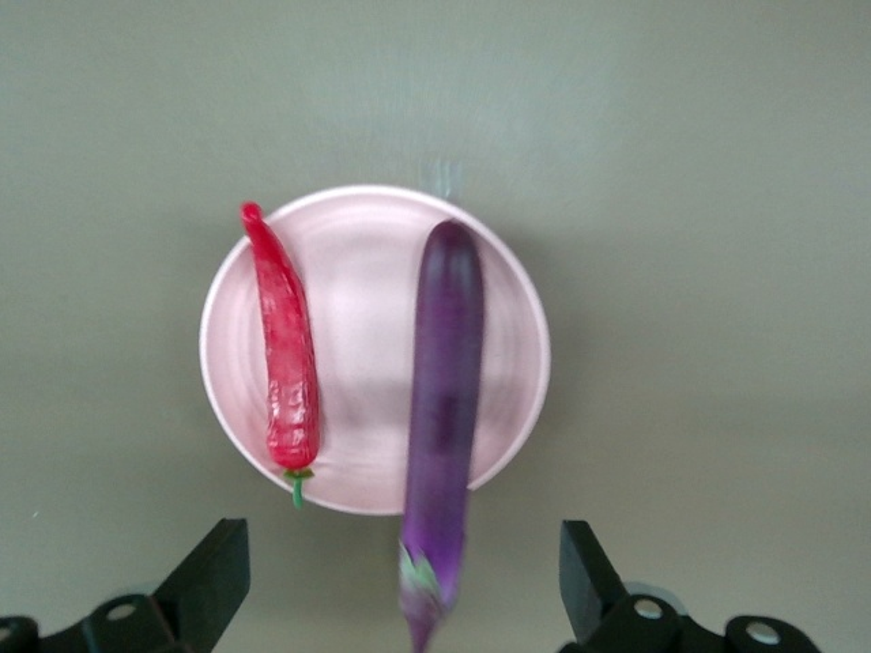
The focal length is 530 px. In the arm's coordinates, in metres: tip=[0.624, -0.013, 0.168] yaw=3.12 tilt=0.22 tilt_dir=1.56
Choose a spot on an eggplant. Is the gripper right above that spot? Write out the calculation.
Eggplant: at (442, 393)
Where the gripper would land: (420, 371)
Offset right in the picture ≈ 0.012 m
Offset up in the picture ≈ -0.011 m
Picture right, in the arm's axes = (cos(yaw), sin(yaw)) = (cos(3.12), sin(3.12)) = (-1.000, 0.022)
Picture up, in the arm's axes = (-sin(yaw), cos(yaw)) = (-0.022, -1.000)
Move = offset right × picture right + offset up × picture up = 0.012 × (-1.000, 0.022) + (-0.011) × (-0.022, -1.000) = (-0.012, 0.011) m
New position = tip + move = (0.624, -0.013) + (-0.012, 0.011) = (0.612, -0.002) m
Length of the move = √((-0.012)² + 0.011²) = 0.016 m
Lined up (within 0.02 m)? 0.016 < 0.02, so yes
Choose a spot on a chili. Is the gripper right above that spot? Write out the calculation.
Chili: at (287, 362)
Where the gripper would land: (420, 371)
Offset right in the picture ≈ -0.079 m
Offset up in the picture ≈ -0.001 m
Picture right, in the arm's axes = (cos(yaw), sin(yaw)) = (cos(3.12), sin(3.12)) = (-1.000, 0.022)
Picture up, in the arm's axes = (-sin(yaw), cos(yaw)) = (-0.022, -1.000)
Move = offset right × picture right + offset up × picture up = -0.079 × (-1.000, 0.022) + (-0.001) × (-0.022, -1.000) = (0.079, -0.001) m
New position = tip + move = (0.624, -0.013) + (0.079, -0.001) = (0.703, -0.014) m
Length of the move = √(0.079² + (-0.001)²) = 0.079 m
Lined up (within 0.02 m)? 0.079 ≥ 0.02, so no
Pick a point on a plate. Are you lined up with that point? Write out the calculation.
Plate: at (362, 293)
Where the gripper would land: (420, 371)
Offset right in the picture ≈ -0.036 m
Offset up in the picture ≈ 0.035 m
Picture right, in the arm's axes = (cos(yaw), sin(yaw)) = (cos(3.12), sin(3.12)) = (-1.000, 0.022)
Picture up, in the arm's axes = (-sin(yaw), cos(yaw)) = (-0.022, -1.000)
Move = offset right × picture right + offset up × picture up = -0.036 × (-1.000, 0.022) + 0.035 × (-0.022, -1.000) = (0.035, -0.036) m
New position = tip + move = (0.624, -0.013) + (0.035, -0.036) = (0.659, -0.049) m
Length of the move = √(0.035² + (-0.036)²) = 0.050 m
Lined up (within 0.02 m)? 0.050 ≥ 0.02, so no
